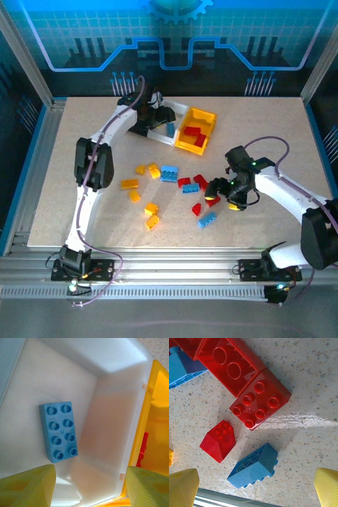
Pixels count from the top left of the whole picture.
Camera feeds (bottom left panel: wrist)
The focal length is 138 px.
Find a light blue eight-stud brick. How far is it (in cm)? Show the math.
Pixel: (58, 431)
Edge pixels: (55, 403), (62, 460)
Apparent span = sqrt((62 - 55)**2 + (460 - 403)**2) = 57 px
Real span ~ 6.2 cm
Distance = focal length * real span / apparent span = 138 * 6.2 / 57 = 15.0 cm
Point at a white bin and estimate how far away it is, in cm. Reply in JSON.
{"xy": [113, 422], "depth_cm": 14.5}
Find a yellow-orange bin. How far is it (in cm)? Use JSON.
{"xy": [162, 426], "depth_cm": 22.5}
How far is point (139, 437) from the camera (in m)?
0.131
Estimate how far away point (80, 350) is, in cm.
15.0
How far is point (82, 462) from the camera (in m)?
0.164
